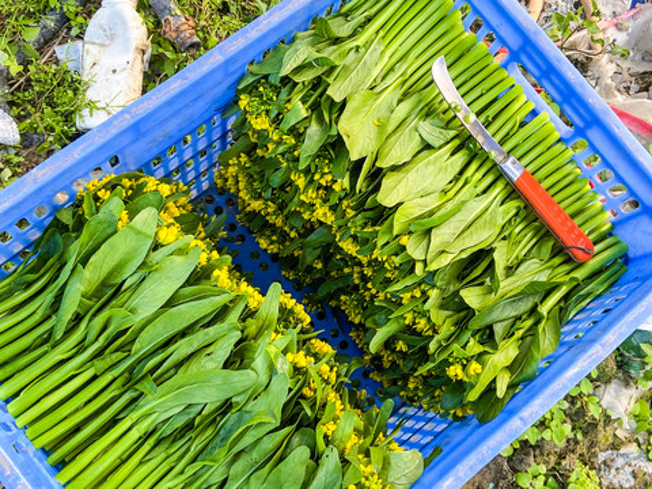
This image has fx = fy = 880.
**Estimate how far from the lens the knife at (516, 173) is. (Unit: centimeters) Answer in a sentence.**
Relative to the camera, the knife at (516, 173) sits at a depth of 72 cm.

**Please report the distance between the lens and the orange knife handle at (549, 211). (Unit: centimeters) Answer in a sentence.**
Relative to the camera, the orange knife handle at (549, 211) sits at a depth of 73 cm.

**Is the surface at (34, 60) in excess of 200 cm from the lens? Answer yes or no.**
No.

**What is the depth value of the surface at (617, 237)? (Unit: centimeters) Answer in a sentence.**
The surface at (617, 237) sits 76 cm from the camera.

**Range to the surface at (575, 196)? (Unit: centimeters) Answer in a sentence.**
The distance from the camera to the surface at (575, 196) comes out to 75 cm.

